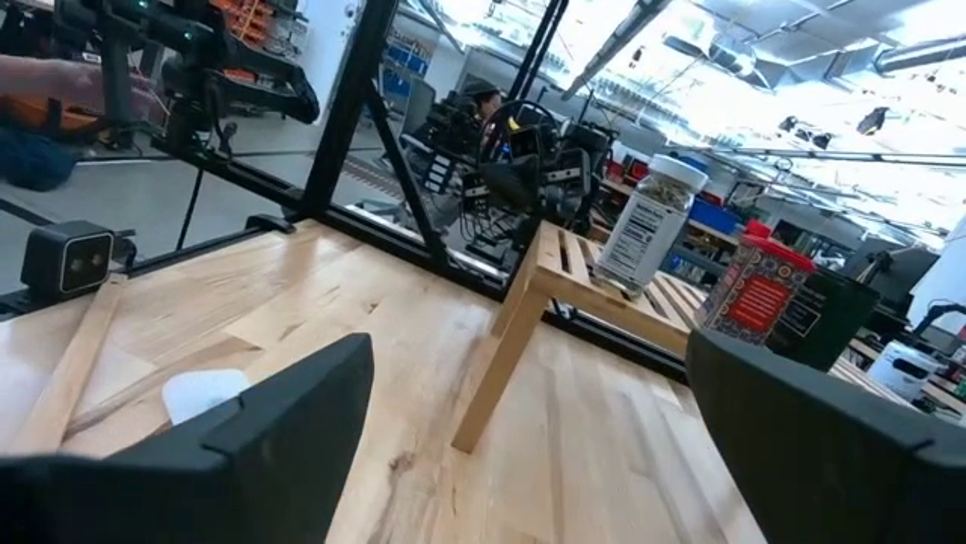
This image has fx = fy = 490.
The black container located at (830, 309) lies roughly 37.1 centimeters from the fingertips.
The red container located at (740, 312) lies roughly 32.6 centimeters from the fingertips.
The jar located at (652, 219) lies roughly 30.4 centimeters from the fingertips.
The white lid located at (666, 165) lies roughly 31.2 centimeters from the fingertips.
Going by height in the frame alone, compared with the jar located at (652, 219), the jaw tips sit lower.
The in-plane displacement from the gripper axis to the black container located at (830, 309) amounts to 25.7 centimeters to the right and 10.3 centimeters down.
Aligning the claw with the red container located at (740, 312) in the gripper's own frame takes 18.7 centimeters to the right and 10.5 centimeters down.
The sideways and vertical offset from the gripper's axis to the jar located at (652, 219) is 12.1 centimeters to the right and 4.1 centimeters down.
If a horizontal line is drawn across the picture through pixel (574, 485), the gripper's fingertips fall above it.
